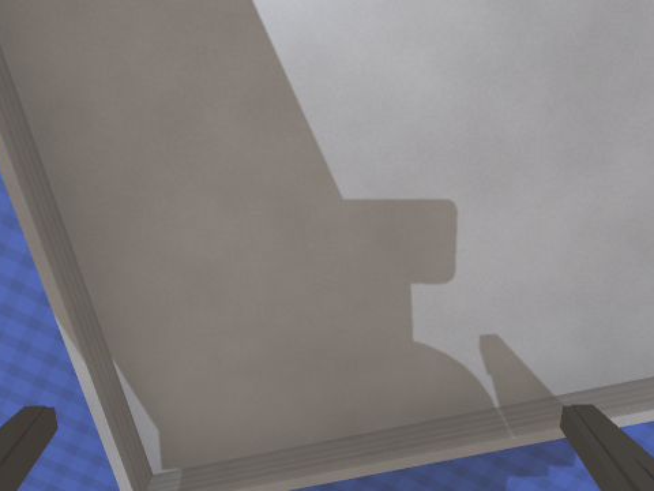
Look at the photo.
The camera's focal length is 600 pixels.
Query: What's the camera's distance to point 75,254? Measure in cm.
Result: 18.6 cm
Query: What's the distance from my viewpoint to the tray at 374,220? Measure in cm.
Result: 18.4 cm
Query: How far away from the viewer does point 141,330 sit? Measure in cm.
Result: 19.4 cm
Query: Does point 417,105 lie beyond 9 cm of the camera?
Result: yes
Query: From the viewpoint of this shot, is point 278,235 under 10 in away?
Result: yes
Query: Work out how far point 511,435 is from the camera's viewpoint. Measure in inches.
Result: 7.4 in
